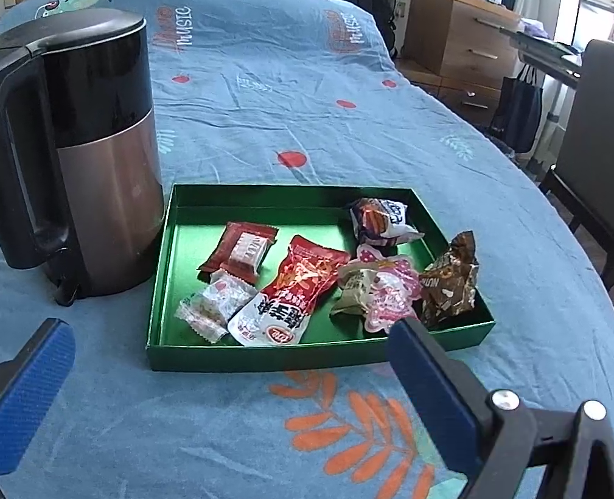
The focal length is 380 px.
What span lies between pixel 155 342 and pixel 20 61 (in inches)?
8.67

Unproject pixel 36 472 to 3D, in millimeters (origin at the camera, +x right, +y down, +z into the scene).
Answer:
(-170, 162, 172)

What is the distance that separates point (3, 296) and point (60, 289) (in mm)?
65

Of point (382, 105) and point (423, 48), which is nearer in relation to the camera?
point (382, 105)

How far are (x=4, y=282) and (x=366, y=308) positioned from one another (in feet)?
1.12

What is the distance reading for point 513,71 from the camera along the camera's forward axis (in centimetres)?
158.4

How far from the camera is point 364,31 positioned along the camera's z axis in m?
1.07

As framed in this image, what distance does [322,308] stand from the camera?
0.34 meters

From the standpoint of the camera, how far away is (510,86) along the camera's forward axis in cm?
137.9

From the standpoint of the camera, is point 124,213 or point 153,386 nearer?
point 153,386

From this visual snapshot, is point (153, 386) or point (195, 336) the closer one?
point (153, 386)

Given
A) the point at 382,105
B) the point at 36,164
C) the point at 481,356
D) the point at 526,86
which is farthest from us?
the point at 526,86

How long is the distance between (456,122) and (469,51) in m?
1.06

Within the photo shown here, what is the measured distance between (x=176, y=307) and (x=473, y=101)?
1807 millimetres

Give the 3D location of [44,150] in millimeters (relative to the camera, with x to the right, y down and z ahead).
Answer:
(-176, -66, 202)

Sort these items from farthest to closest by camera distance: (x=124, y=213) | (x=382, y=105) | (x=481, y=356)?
1. (x=382, y=105)
2. (x=481, y=356)
3. (x=124, y=213)

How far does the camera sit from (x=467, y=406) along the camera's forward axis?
0.242ft

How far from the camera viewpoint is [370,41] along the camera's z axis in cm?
106.3

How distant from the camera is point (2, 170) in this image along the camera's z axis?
0.16 m

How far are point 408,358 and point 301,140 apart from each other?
0.53 meters

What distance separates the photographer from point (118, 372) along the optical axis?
248mm

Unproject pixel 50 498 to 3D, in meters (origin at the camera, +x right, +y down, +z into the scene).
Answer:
(-0.155, 0.174, 0.164)

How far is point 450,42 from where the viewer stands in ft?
4.69
